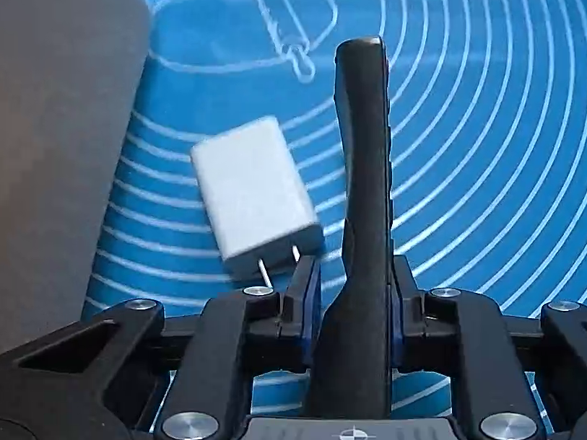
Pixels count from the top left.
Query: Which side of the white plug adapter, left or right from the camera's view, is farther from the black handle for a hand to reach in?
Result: left
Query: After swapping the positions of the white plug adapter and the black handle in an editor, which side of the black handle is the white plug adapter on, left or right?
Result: right
